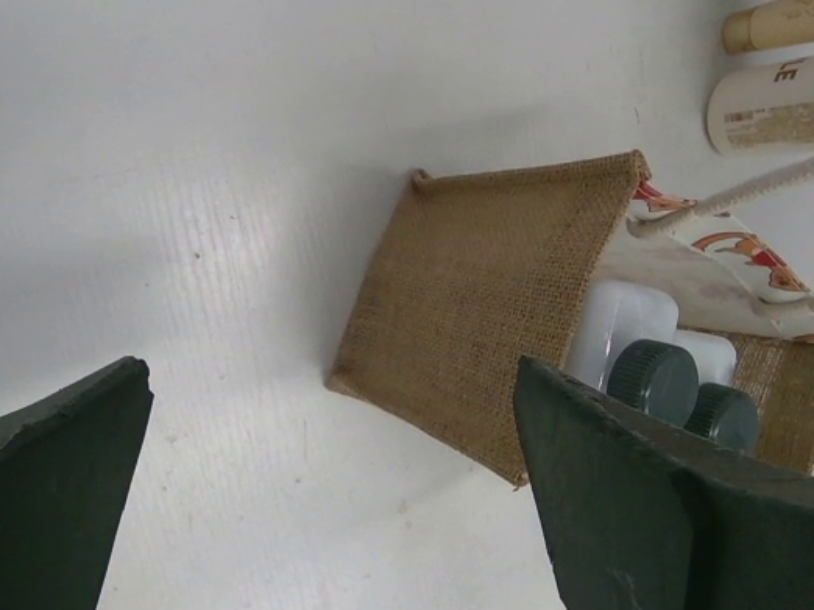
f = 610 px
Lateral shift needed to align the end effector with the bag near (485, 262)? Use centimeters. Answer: Right by 6.8 centimeters
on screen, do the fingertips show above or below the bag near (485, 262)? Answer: Below
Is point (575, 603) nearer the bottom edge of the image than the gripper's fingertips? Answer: Yes
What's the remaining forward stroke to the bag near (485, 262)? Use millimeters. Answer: 109 millimeters
